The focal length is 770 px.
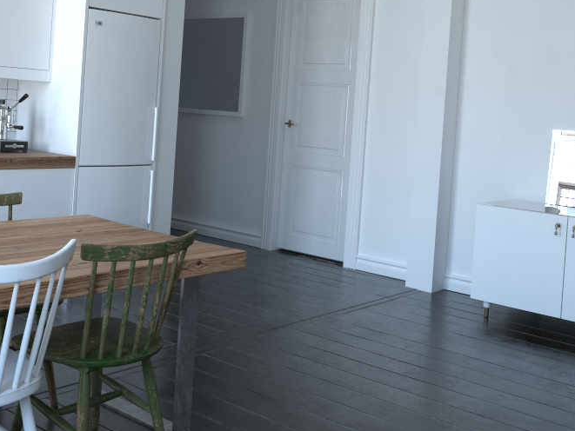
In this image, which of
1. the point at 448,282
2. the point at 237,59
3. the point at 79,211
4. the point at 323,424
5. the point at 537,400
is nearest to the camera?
the point at 323,424

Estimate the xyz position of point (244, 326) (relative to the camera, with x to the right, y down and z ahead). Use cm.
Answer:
(-24, 63, 452)

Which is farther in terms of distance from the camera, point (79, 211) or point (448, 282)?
point (448, 282)

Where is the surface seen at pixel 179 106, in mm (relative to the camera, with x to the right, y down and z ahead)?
(-1058, -1071, 7511)

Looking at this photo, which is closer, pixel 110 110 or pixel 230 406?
pixel 230 406

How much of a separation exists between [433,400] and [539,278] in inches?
58.6

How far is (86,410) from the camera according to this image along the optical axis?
254 centimetres

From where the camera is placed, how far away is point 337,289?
553 centimetres

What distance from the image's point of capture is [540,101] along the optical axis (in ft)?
16.8

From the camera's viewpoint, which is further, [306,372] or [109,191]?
[109,191]

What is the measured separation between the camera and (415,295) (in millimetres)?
5479

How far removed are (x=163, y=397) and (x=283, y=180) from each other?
3.57m

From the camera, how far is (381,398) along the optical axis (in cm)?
354

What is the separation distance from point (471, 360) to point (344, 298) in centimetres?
132

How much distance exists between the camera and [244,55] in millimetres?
6888

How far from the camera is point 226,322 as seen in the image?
457 centimetres

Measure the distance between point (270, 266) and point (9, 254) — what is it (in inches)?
142

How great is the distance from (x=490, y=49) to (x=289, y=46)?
195cm

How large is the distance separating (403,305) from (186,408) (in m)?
2.44

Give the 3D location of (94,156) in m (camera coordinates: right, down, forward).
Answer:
(-1.22, -0.38, 4.91)

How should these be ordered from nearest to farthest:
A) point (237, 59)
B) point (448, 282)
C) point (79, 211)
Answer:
point (79, 211) < point (448, 282) < point (237, 59)

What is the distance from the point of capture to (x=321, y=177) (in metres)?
6.51

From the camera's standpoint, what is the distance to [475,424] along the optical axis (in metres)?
3.30
